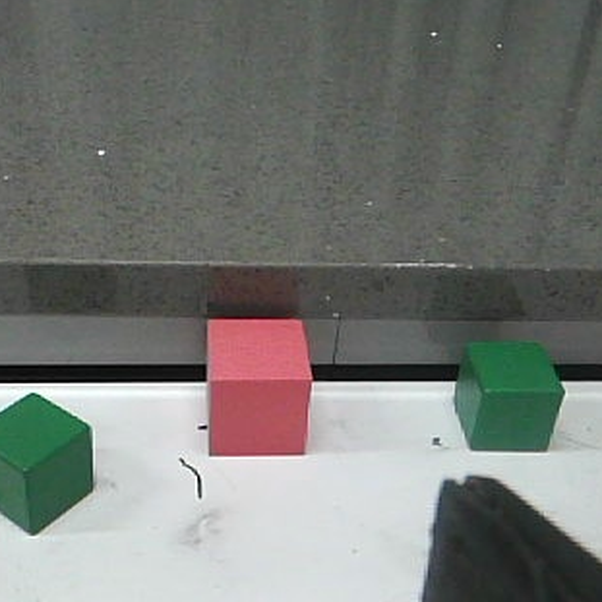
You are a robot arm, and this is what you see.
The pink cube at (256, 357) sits 556 millimeters from the camera.
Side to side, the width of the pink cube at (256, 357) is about 59 millimeters.
